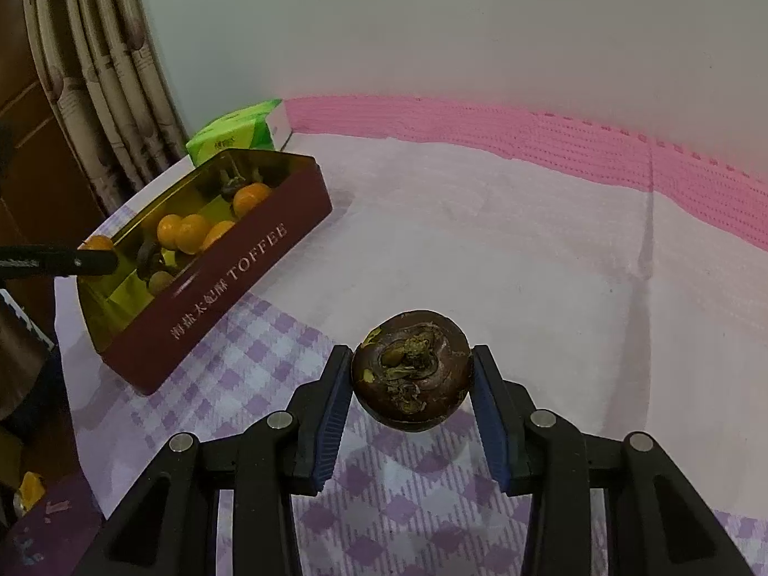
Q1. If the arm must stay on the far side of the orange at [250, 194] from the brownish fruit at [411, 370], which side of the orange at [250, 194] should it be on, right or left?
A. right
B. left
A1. B

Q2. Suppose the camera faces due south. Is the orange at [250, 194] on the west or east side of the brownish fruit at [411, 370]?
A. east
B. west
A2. A

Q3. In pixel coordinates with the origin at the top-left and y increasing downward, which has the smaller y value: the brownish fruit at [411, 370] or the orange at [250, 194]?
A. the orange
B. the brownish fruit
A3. A

